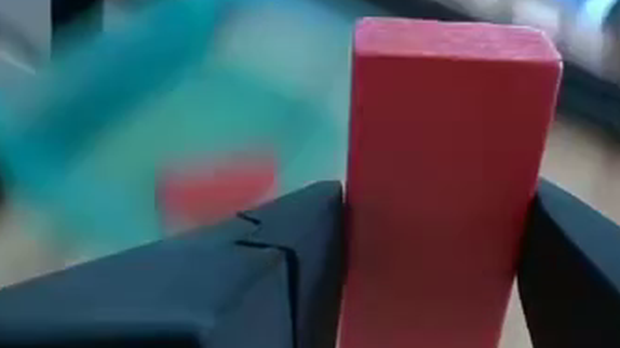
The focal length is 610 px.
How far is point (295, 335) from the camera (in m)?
0.07
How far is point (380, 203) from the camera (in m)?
0.09
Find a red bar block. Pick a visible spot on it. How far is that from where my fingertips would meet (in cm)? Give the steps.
Where the fingertips would meet: at (424, 211), depth: about 11.0 cm
Red bar block: at (451, 80), depth: about 8.5 cm
Ahead = object depth - fingertip depth = 8.5 - 11.0 = -2.5 cm
Right of the fingertips: about 0.1 cm
Down from the fingertips: about -2.3 cm
Total distance = sqrt(ahead^2 + right^2 + down^2) = sqrt((-2.5)^2 + 0.1^2 + (-2.3)^2) = 3.4 cm
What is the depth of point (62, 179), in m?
0.25
